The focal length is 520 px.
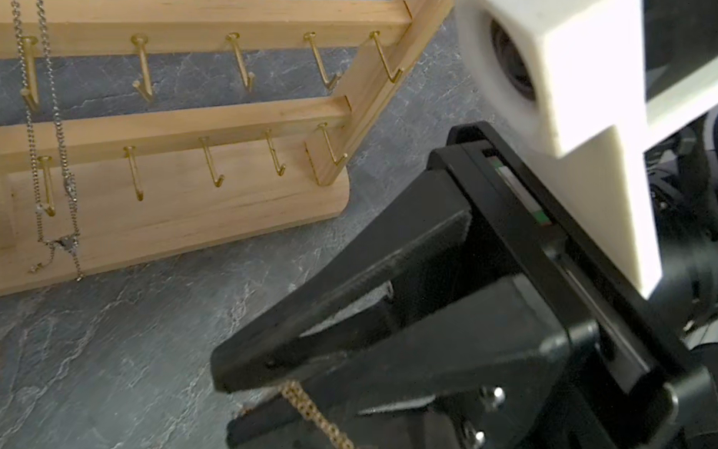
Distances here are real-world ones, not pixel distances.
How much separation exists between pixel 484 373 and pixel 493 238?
0.036 m

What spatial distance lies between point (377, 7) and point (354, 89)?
0.080 metres

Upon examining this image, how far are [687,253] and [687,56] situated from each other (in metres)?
0.065

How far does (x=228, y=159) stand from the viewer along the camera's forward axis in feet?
1.323

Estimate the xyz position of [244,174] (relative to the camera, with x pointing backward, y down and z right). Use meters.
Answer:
(-0.403, -0.038, -0.085)

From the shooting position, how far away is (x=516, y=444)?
0.462ft

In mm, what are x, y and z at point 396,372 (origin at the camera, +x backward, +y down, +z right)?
(-117, 29, 9)

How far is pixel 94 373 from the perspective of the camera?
33.3 cm

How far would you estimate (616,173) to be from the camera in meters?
0.108

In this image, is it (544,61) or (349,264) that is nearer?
(544,61)

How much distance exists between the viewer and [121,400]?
1.097 ft

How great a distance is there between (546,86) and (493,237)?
0.207 ft

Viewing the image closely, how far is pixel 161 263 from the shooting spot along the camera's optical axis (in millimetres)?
369

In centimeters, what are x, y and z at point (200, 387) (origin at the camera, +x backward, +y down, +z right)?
(-35.2, 9.3, -9.8)

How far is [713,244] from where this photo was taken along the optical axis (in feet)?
0.456

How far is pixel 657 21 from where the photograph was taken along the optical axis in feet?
0.273

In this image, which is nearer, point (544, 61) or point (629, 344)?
point (544, 61)

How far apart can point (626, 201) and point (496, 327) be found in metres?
0.039

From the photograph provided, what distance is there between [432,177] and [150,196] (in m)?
0.274

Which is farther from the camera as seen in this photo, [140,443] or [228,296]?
[228,296]

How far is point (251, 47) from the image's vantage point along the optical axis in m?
0.255

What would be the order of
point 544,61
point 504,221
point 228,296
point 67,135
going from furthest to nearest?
point 228,296, point 67,135, point 504,221, point 544,61

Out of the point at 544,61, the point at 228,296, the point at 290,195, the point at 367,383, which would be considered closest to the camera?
the point at 544,61
